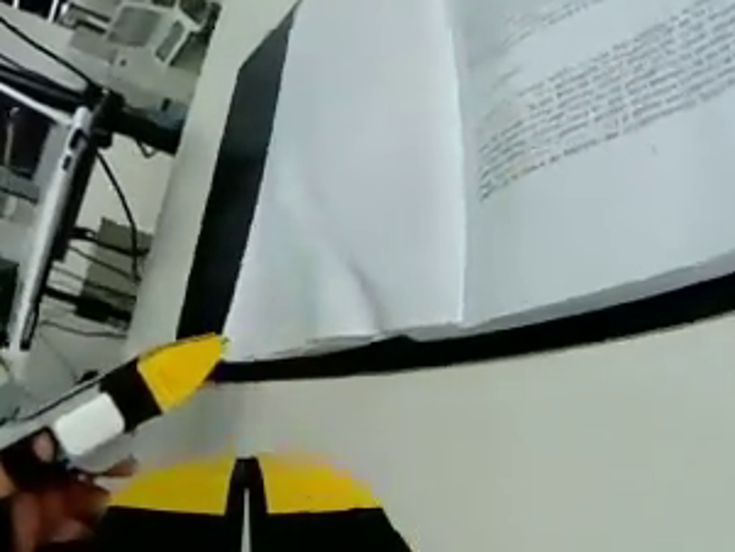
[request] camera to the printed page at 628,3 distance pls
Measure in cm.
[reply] 13.2 centimetres
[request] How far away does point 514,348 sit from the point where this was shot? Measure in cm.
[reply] 15.8 centimetres
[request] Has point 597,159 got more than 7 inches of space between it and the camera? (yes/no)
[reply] No
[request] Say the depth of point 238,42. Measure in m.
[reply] 0.539 metres
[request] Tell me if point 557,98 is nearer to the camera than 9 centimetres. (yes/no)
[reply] No
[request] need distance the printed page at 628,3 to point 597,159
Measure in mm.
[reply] 54 millimetres
